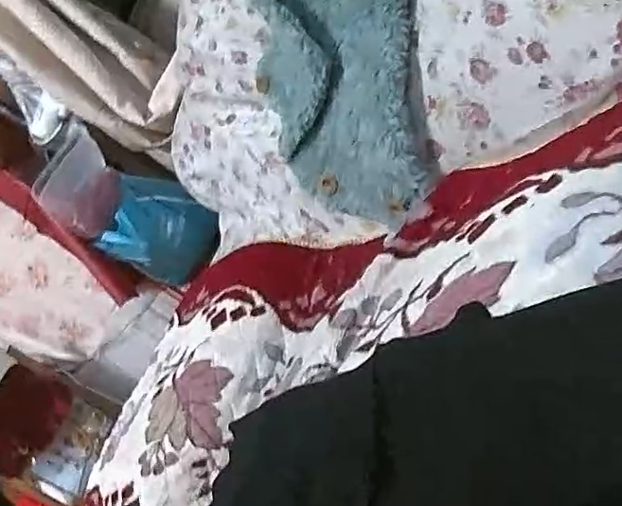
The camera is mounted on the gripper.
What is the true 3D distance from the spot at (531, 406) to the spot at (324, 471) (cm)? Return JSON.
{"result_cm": 15.5}
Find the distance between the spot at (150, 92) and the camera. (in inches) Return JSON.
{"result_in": 46.5}
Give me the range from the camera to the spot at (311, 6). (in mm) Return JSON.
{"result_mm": 673}
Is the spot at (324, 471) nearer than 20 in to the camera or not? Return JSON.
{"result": true}
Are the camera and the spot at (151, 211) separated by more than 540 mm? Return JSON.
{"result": true}
